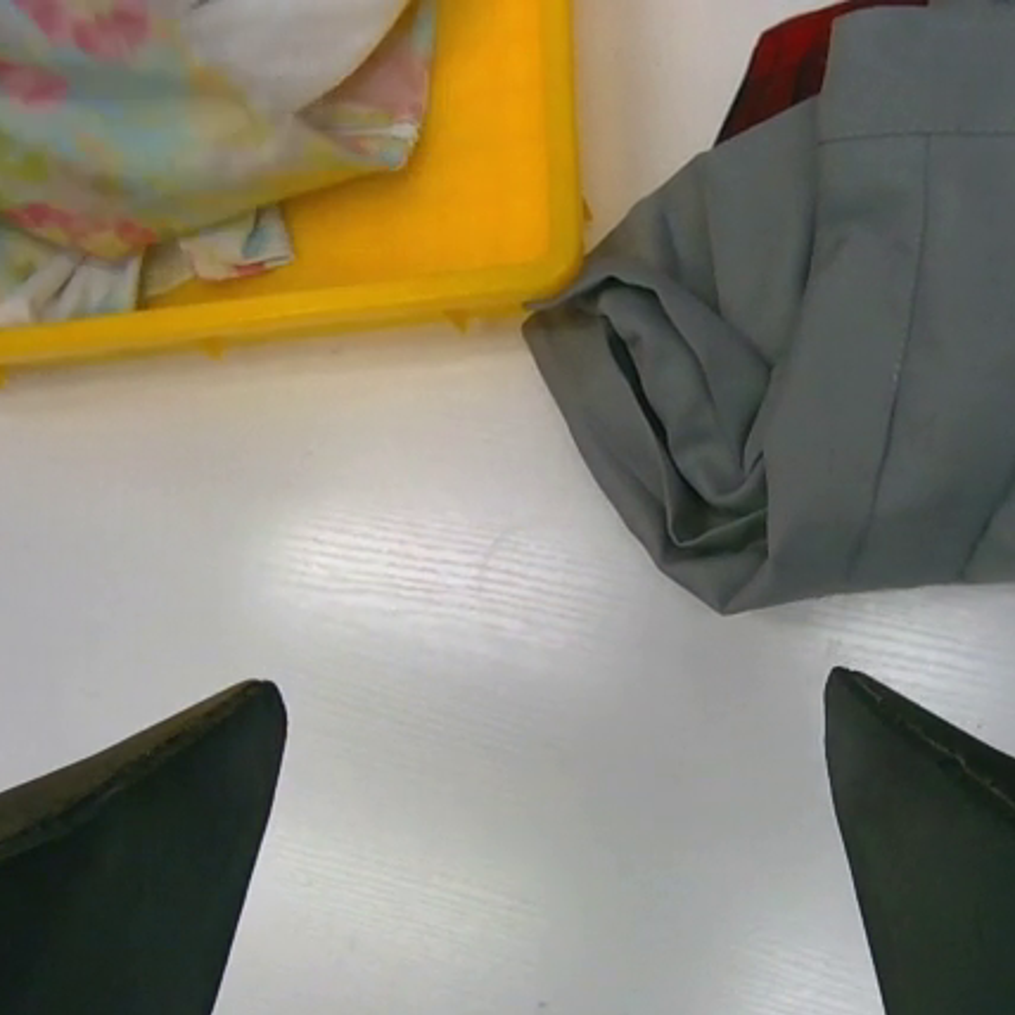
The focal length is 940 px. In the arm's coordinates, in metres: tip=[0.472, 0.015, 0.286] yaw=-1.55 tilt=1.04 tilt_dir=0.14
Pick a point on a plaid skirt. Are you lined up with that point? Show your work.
Plaid skirt: pixel (781, 60)
Where the gripper would land if lowered vertically: (695, 709)
Gap right in the image ~ 0.049 m
Gap up in the image ~ 0.271 m
Image right, in the arm's axes = (cos(yaw), sin(yaw)) = (cos(-1.55), sin(-1.55)) = (0.021, -1.000)
Image up, in the arm's axes = (-sin(yaw), cos(yaw)) = (1.000, 0.021)
Move = gap right * image right + gap up * image up = 0.049 * (0.021, -1.000) + 0.271 * (1.000, 0.021) = (0.272, -0.043) m
Goal = tip + move = (0.472, 0.015) + (0.272, -0.043) = (0.744, -0.028) m
Distance to move = sqrt(0.272**2 + (-0.043)**2) = 0.275 m
Lined up (within 0.02 m)? 0.275 >= 0.02, so no
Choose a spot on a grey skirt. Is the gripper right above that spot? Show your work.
Grey skirt: pixel (1006, 309)
Where the gripper would land if lowered vertically: (695, 709)
Gap right in the image ~ 0.109 m
Gap up in the image ~ 0.119 m
Image right, in the arm's axes = (cos(yaw), sin(yaw)) = (cos(-1.55), sin(-1.55)) = (0.021, -1.000)
Image up, in the arm's axes = (-sin(yaw), cos(yaw)) = (1.000, 0.021)
Move = gap right * image right + gap up * image up = 0.109 * (0.021, -1.000) + 0.119 * (1.000, 0.021) = (0.121, -0.107) m
Goal = tip + move = (0.472, 0.015) + (0.121, -0.107) = (0.593, -0.092) m
Distance to move = sqrt(0.121**2 + (-0.107)**2) = 0.162 m
Lined up (within 0.02 m)? 0.162 >= 0.02, so no
